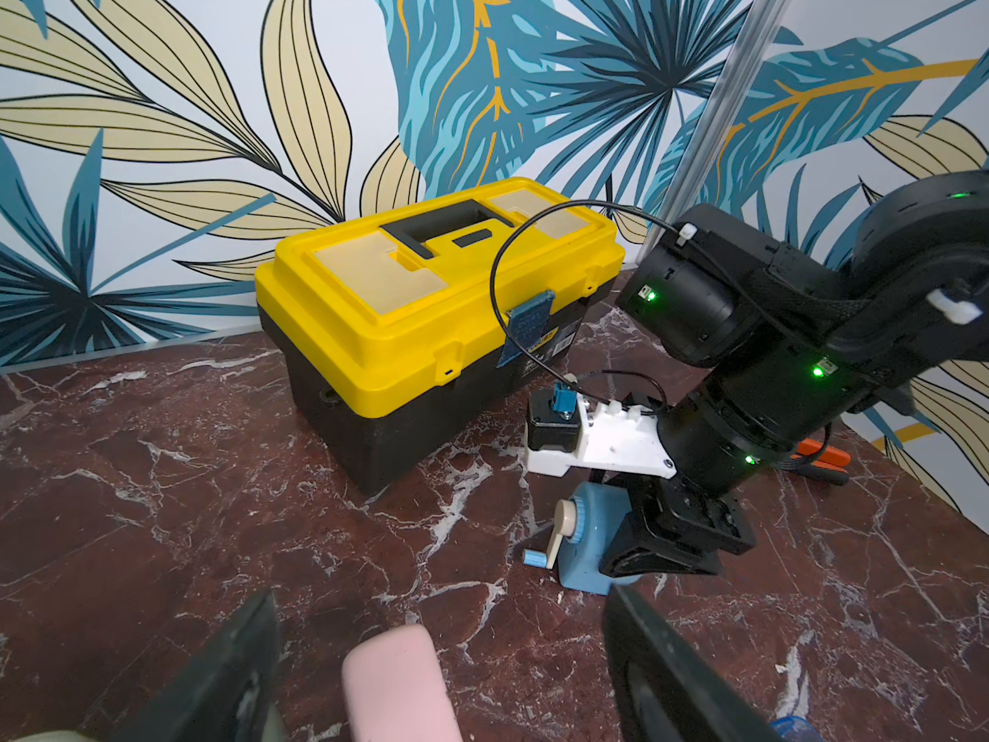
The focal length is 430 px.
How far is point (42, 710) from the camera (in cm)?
26.6
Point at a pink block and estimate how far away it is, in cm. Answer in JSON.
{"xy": [398, 705], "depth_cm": 23.0}
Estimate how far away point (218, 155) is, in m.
0.437
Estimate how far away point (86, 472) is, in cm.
37.7
